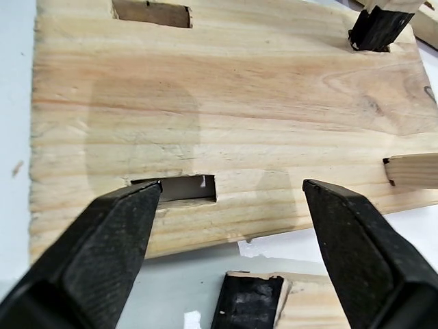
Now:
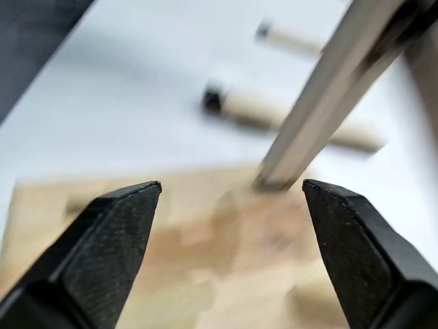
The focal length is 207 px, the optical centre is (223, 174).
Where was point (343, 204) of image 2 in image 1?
on the gripper
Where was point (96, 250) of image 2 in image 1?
on the gripper
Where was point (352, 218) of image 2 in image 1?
on the gripper
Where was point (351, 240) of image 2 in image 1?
on the gripper
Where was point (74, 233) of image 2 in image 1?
on the gripper
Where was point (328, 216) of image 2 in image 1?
on the gripper
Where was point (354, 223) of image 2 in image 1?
on the gripper
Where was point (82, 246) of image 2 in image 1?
on the gripper
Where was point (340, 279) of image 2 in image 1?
on the gripper
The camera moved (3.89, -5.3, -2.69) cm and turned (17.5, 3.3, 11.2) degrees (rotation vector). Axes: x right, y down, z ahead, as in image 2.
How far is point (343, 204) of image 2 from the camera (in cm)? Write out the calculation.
Match in image 1: it moves with the camera, so can't triangulate
Depth ≈ 6.8 cm
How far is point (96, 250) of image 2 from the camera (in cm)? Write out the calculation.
Match in image 1: it moves with the camera, so can't triangulate
Depth ≈ 5.9 cm
